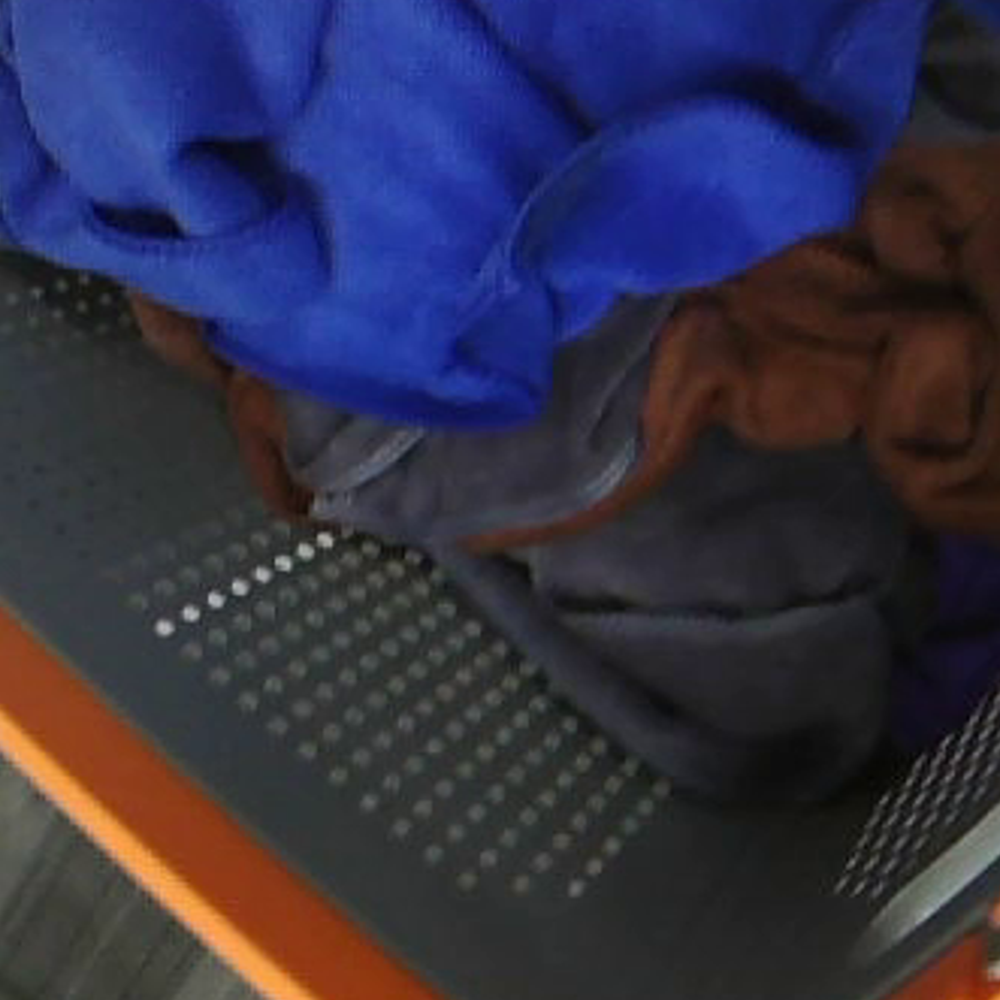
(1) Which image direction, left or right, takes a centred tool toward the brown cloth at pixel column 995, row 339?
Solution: right
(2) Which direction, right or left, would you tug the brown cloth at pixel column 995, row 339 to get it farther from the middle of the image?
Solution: right
